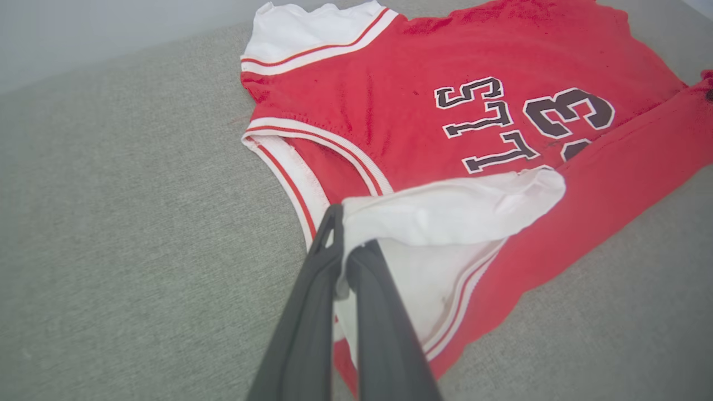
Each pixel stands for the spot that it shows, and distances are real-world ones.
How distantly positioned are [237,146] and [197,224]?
6.5cm

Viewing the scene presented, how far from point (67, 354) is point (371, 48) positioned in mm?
317

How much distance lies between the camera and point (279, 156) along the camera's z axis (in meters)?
0.20

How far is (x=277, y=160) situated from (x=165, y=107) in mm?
118

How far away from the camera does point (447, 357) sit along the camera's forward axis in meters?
0.16

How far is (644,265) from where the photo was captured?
0.19 meters

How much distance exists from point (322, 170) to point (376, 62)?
5.00 inches

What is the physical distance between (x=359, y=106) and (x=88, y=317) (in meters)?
0.23

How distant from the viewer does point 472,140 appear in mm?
218

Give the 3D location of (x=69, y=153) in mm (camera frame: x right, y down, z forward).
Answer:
(-229, -30, 205)

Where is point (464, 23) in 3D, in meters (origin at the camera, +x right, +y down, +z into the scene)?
(0.116, -0.181, 0.291)

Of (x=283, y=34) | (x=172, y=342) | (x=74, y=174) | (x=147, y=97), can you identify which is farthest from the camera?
(x=283, y=34)

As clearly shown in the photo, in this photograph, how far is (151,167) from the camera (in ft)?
0.65

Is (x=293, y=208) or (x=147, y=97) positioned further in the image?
(x=147, y=97)

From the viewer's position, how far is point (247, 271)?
16.9 cm

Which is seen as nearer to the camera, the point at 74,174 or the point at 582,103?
the point at 74,174

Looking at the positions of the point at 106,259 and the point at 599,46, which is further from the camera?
the point at 599,46

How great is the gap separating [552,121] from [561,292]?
0.469 ft

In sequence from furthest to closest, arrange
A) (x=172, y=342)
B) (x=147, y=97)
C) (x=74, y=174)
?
(x=147, y=97), (x=74, y=174), (x=172, y=342)

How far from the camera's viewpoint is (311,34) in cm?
27.5

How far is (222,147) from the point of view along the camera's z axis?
208 mm

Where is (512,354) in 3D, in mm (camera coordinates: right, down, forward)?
(94, 99, 161)

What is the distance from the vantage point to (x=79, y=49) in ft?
1.05
